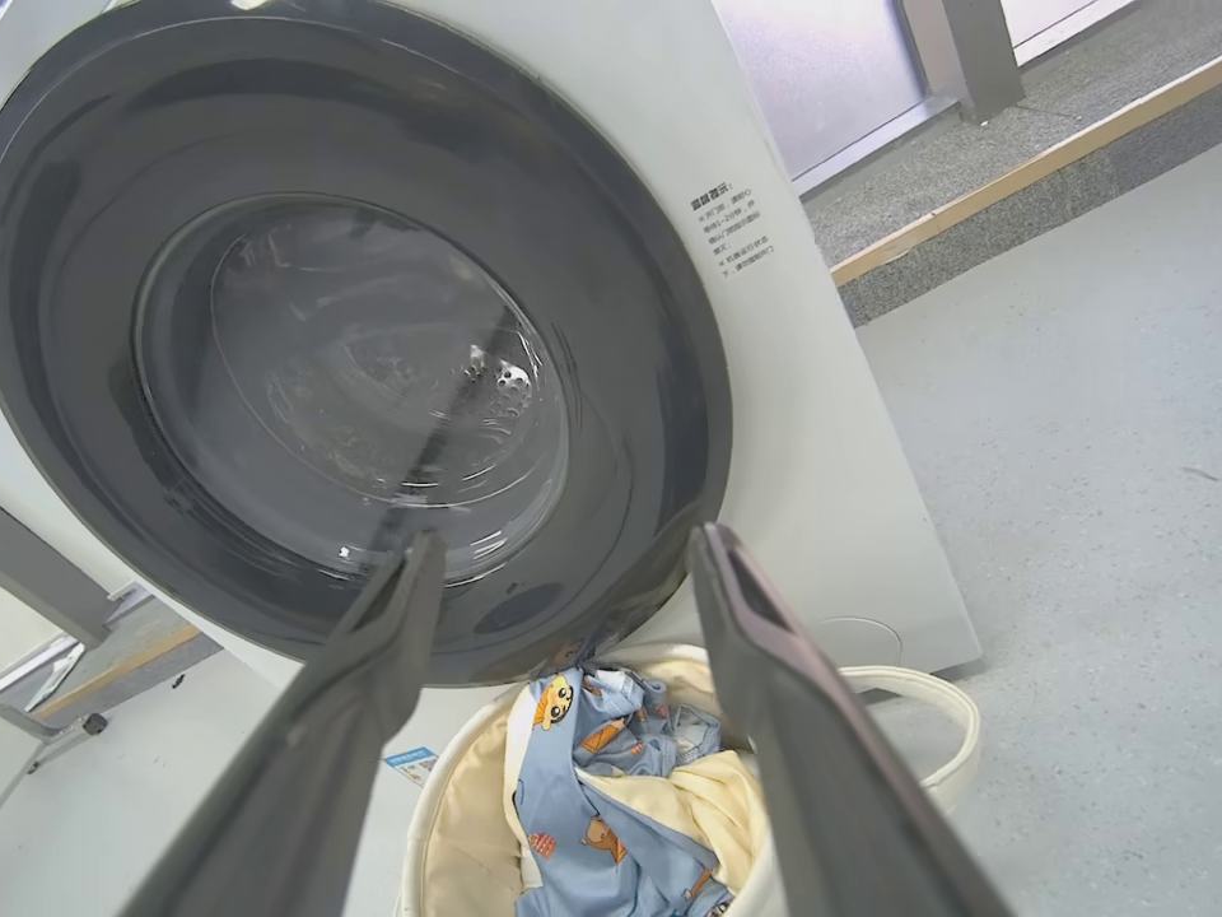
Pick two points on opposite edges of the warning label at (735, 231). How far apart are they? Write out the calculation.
Actual span ≈ 4.8 cm
Edge pixels: (716, 186), (750, 265)
Span in pixels = √((750 - 716)² + (265 - 186)²) = 86 px
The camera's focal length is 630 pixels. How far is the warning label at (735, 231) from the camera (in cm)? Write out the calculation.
Depth = focal length · actual span / span in pixels = 630 · 4.8 / 86 = 35.2 cm
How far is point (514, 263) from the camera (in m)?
0.346
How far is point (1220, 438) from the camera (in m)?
0.579
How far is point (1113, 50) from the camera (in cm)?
100.3
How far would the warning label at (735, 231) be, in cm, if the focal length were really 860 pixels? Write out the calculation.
Depth = focal length · actual span / span in pixels = 860 · 4.8 / 86 = 48.0 cm
